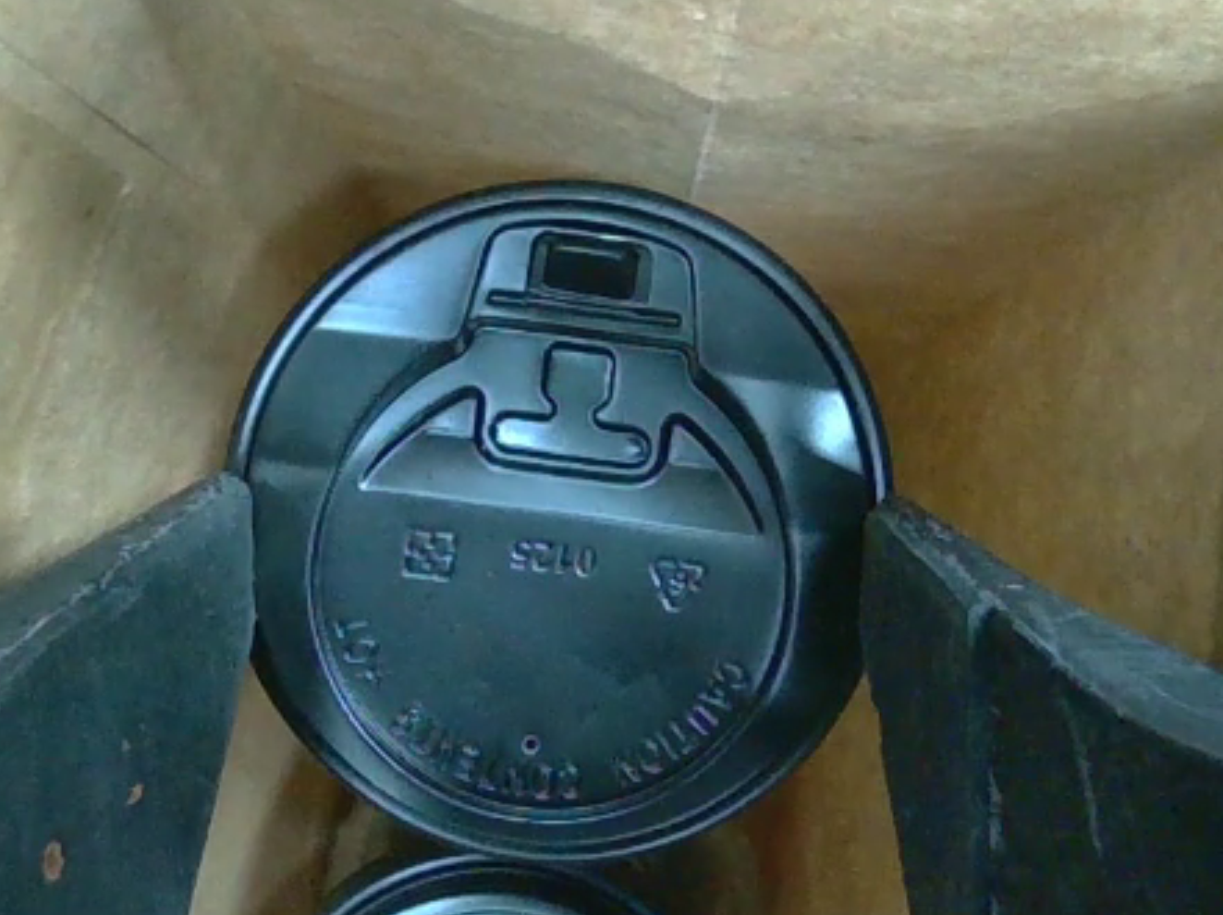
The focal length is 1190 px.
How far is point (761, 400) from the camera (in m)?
0.139
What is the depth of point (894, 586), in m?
0.128
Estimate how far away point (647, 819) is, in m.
0.137
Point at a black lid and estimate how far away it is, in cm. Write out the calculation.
Position in the image: (561, 447)
Opposite edges: (530, 186), (602, 855)
Apparent size = √((602 − 530)² + (855 − 186)²) = 673 px
Real size ≈ 7.8 cm
Distance from the camera = focal length × real size / apparent size = 1190 × 7.8 / 673 = 13.8 cm
